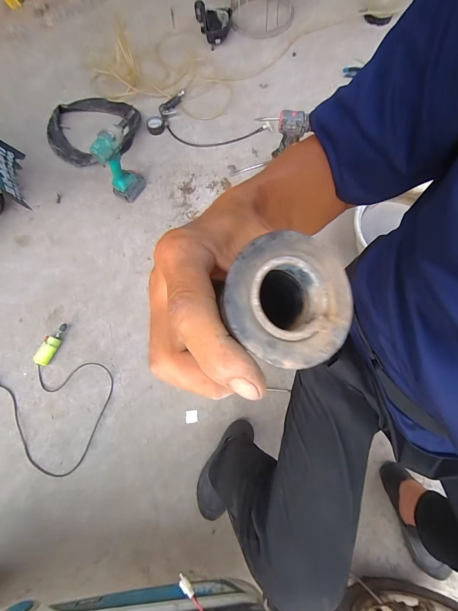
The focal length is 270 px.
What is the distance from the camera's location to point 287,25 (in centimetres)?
125.9

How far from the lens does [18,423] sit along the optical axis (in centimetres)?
81.2

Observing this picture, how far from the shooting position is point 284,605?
1.089 feet

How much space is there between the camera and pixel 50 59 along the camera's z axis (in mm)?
1179

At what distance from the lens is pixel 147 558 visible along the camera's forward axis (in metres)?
0.71

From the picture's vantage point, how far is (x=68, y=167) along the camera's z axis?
1.07 m

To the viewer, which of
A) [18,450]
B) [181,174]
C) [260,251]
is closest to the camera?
[260,251]

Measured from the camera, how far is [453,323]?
0.727 ft

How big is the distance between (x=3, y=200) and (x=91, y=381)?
735mm

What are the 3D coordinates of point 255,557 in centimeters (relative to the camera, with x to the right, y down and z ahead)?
(3.5, 33.5, 36.6)

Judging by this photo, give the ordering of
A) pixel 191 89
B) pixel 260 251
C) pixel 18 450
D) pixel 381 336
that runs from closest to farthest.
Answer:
pixel 260 251, pixel 381 336, pixel 18 450, pixel 191 89

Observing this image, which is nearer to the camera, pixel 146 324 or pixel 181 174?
pixel 146 324

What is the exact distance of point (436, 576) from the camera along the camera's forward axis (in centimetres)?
67.9

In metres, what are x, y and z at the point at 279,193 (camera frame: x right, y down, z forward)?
(0.046, -0.103, 0.252)

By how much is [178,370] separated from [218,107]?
132.0 cm

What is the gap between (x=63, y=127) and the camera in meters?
1.11

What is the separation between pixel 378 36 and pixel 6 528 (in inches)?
89.48

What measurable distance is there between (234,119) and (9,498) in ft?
4.89

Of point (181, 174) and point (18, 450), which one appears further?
point (181, 174)

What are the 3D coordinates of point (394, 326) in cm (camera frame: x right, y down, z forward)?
(20.2, 2.5, 33.5)

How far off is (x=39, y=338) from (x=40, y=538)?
548 mm

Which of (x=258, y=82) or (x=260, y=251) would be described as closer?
(x=260, y=251)

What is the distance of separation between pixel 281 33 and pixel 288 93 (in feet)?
1.07
